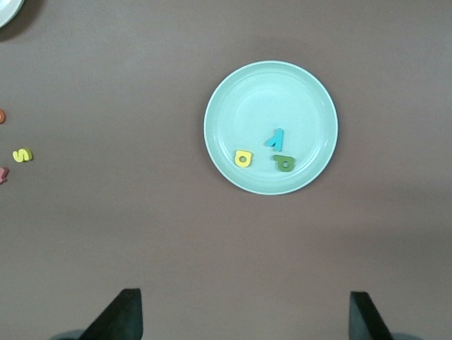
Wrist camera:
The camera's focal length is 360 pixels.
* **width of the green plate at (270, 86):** 7.9 in
